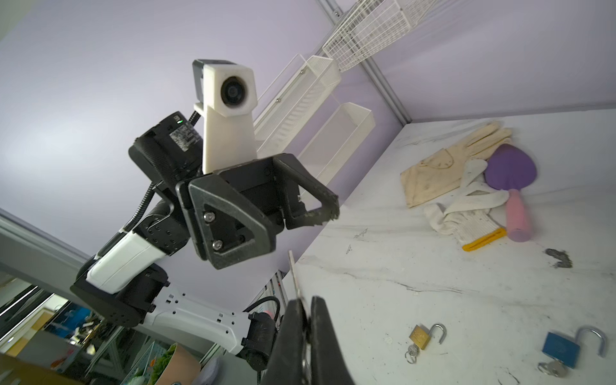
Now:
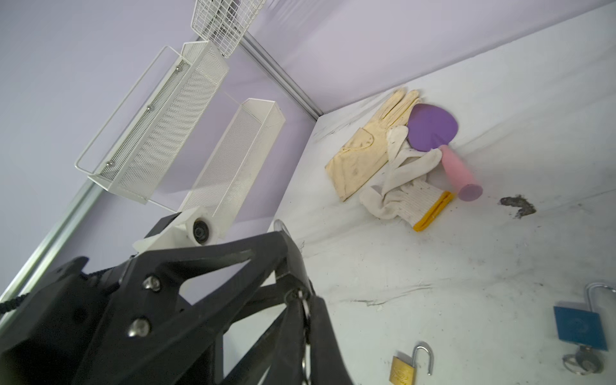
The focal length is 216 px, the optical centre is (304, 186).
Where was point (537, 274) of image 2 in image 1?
[549, 310]
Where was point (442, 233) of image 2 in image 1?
[485, 258]
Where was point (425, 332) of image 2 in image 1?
[446, 319]
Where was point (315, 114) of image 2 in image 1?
[403, 120]
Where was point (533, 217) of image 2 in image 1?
[567, 270]
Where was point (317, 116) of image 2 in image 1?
[404, 123]
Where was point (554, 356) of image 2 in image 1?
[534, 360]
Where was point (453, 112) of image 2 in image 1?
[537, 161]
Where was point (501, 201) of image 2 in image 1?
[546, 251]
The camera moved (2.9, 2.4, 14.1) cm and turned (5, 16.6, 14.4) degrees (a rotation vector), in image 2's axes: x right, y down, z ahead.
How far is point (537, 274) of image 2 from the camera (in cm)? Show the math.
In image 1: (549, 310)
Lens distortion: small, but non-square pixels can throw off triangulation
Depth by eye: about 21.1 cm
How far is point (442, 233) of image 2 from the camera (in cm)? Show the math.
In image 1: (485, 258)
Lens distortion: small
Without the rotation = (485, 258) rotated by (-5, -16.6, -14.4) degrees = (412, 231)
Shift in x = 412 - 442 = -30 px
Pixels from centre = 412 - 304 = 108 px
Depth = (focal length * move right - pixels from centre * move ahead) / shift = (216 * 2.9 - 108 * 14.1) / (-30) = (626.4 - 1522.8) / (-30) = -896.4 / (-30) = 29.9 cm
